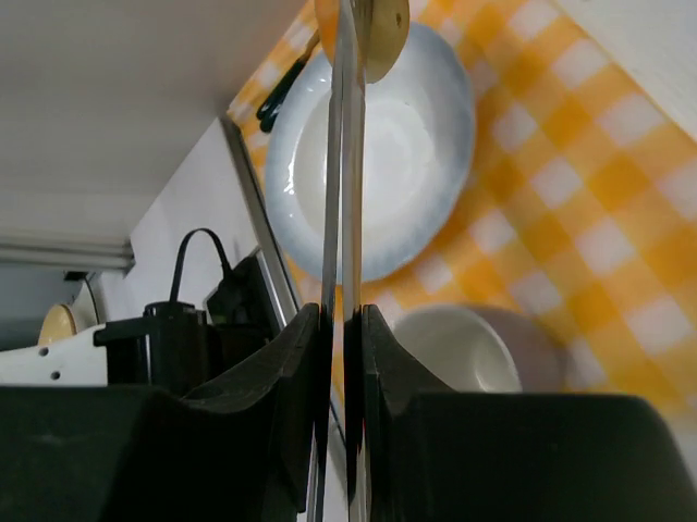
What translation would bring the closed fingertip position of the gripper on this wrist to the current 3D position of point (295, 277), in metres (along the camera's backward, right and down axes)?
(-0.243, -0.051, -0.001)

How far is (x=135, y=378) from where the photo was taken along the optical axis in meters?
0.320

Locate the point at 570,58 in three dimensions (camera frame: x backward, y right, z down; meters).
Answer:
(-0.260, 0.130, -0.123)

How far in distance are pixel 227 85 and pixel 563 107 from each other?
1.209ft

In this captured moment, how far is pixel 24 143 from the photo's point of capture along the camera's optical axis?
458 millimetres

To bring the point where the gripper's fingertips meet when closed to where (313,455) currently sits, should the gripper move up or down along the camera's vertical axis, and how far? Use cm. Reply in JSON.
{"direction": "down", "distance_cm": 3.3}

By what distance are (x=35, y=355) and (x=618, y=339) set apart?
395 millimetres

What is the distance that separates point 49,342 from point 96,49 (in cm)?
53.0

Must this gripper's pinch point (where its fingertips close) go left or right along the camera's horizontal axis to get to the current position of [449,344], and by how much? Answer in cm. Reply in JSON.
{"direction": "right", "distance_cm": 5.9}

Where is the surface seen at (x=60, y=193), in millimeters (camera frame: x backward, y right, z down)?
(-540, -380, -83)

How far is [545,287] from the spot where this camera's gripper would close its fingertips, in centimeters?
16.9

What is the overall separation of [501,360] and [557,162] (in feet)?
0.417

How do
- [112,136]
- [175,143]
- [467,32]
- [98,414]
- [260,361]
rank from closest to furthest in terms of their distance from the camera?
1. [98,414]
2. [260,361]
3. [467,32]
4. [112,136]
5. [175,143]

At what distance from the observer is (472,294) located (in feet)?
0.980

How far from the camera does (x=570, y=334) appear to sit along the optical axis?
0.829ft

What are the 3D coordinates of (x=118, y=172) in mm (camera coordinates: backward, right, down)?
(-544, -308, -110)

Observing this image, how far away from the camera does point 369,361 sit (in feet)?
0.304

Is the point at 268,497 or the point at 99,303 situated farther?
the point at 99,303

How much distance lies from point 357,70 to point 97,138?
45.3 centimetres

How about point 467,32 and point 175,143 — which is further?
point 175,143

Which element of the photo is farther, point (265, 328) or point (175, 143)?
point (175, 143)

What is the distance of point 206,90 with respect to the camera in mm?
481

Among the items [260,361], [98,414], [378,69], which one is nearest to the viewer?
[98,414]

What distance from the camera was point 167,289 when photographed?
0.576 m

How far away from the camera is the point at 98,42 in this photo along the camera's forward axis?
1.295 ft

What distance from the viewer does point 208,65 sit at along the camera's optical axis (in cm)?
45.4

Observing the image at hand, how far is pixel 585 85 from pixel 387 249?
0.534 feet
